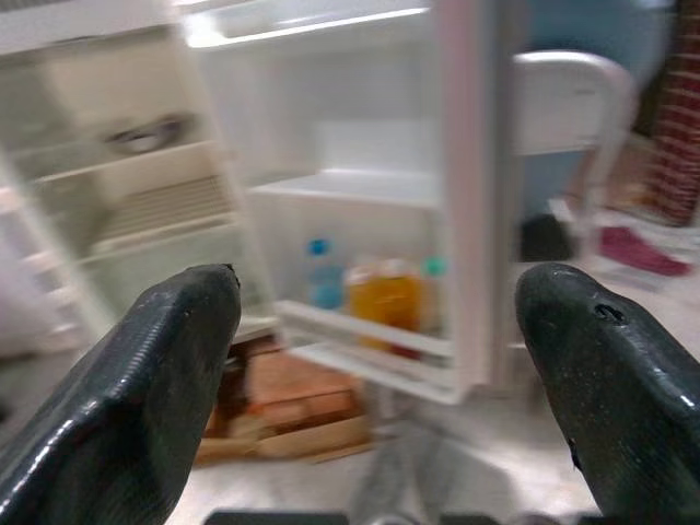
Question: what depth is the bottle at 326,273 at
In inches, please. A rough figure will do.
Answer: 29in

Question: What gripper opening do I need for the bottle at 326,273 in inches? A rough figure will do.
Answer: 2in

